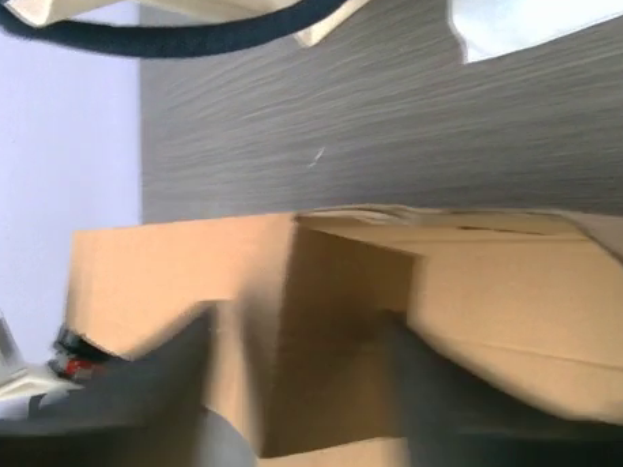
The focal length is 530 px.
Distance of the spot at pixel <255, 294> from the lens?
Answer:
I'd estimate 14cm.
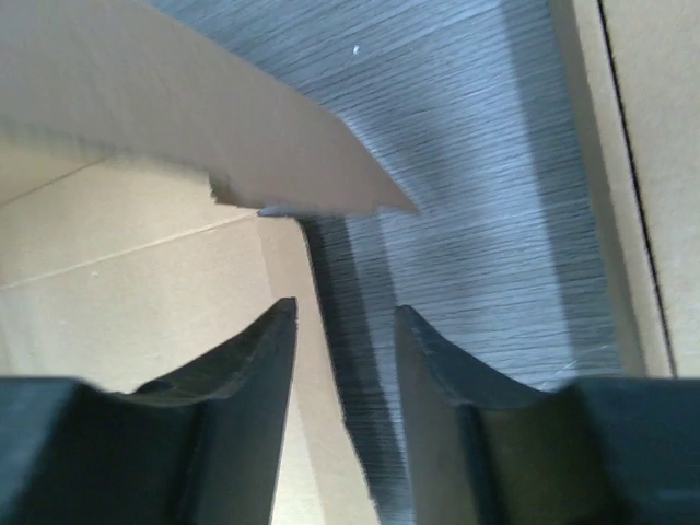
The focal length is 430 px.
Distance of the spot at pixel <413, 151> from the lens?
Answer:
I'd estimate 19cm.
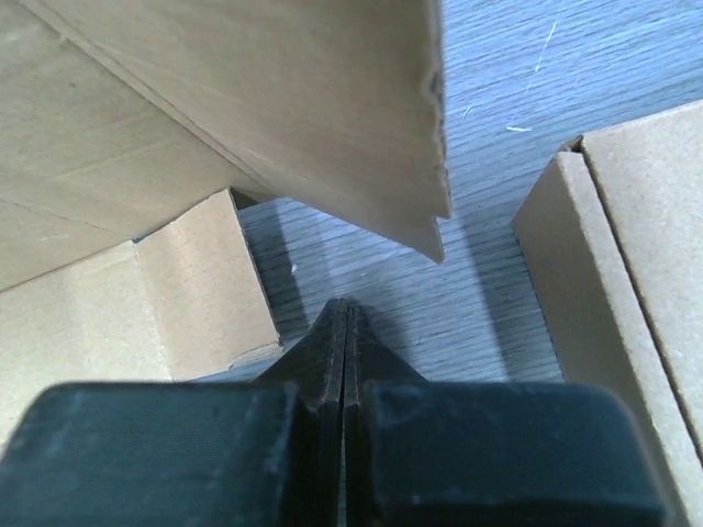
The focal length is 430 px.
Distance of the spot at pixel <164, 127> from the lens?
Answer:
I'd estimate 11cm.
